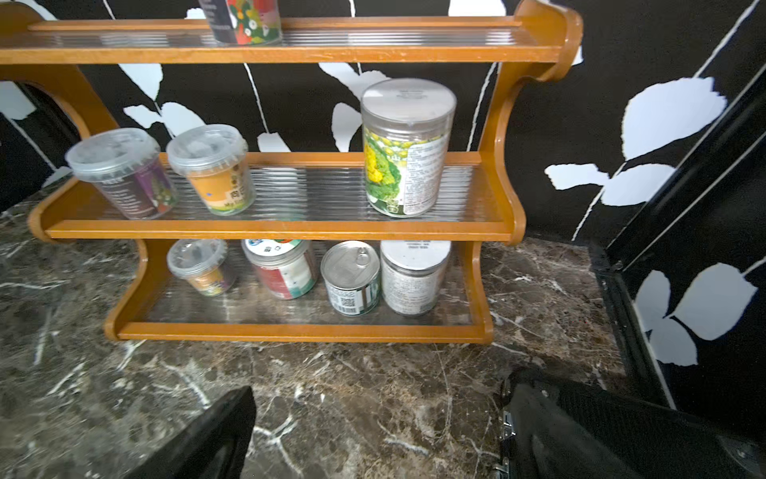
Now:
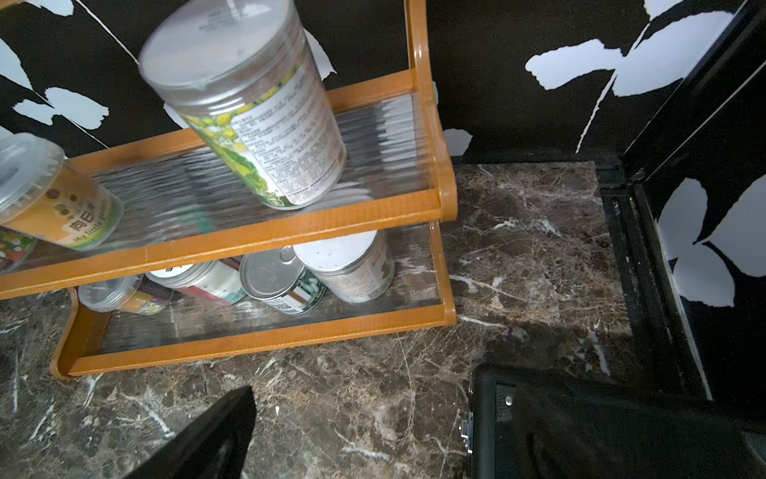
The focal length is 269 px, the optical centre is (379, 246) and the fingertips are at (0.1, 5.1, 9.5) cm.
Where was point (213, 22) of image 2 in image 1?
[405, 95]
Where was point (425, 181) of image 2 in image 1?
[497, 217]
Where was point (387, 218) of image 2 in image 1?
[474, 233]
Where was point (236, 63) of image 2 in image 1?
[430, 117]
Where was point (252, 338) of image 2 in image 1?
[310, 328]
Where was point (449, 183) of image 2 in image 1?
[522, 217]
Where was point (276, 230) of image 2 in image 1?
[391, 227]
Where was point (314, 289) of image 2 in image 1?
[374, 295]
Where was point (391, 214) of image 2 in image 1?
[477, 231]
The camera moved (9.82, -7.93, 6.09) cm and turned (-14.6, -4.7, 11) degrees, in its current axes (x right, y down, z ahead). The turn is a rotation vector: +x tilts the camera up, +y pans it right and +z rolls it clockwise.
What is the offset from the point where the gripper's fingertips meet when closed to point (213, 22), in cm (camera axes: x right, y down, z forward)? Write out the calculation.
Match in image 1: (405, 95)
Lens distortion: small
Without the rotation = (405, 95) rotated by (14.6, 4.7, -11) degrees = (392, -20)
Disparity in x = 392 - 213 = 179 px
Pixels from centre = 392 - 379 = 13 px
Depth = (focal length * move right - pixels from centre * move ahead) / disparity = (269 * 9.82 - 13 * 6.09) / 179 = (2641.58 - 79.17) / 179 = 2562.41 / 179 = 14.3 cm
Right of the camera: about -8.9 cm
Down from the camera: about -11.1 cm
From the fingertips = (right, down, depth) - fingertips = (-8.9, -11.1, 14.3) - (0.1, 5.1, 9.5) = (-9.0, -16.2, 4.8) cm
Would the fingertips close on that exact spot? no
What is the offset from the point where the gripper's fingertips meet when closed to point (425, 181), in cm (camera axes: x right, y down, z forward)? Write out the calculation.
Match in image 1: (497, 217)
Lens distortion: small
Without the rotation = (497, 217) rotated by (14.6, 4.7, -11) degrees = (519, 114)
Disparity in x = 519 - 425 = 94 px
Pixels from centre = 519 - 379 = 140 px
Depth = (focal length * move right - pixels from centre * move ahead) / disparity = (269 * 9.82 - 140 * 6.09) / 94 = (2641.58 - 852.6) / 94 = 1788.98 / 94 = 19.0 cm
Right of the camera: about 3.3 cm
Down from the camera: about -4.3 cm
From the fingertips = (right, down, depth) - fingertips = (3.3, -4.3, 19.0) - (0.1, 5.1, 9.5) = (3.2, -9.4, 9.5) cm
Would the fingertips close on that exact spot? no
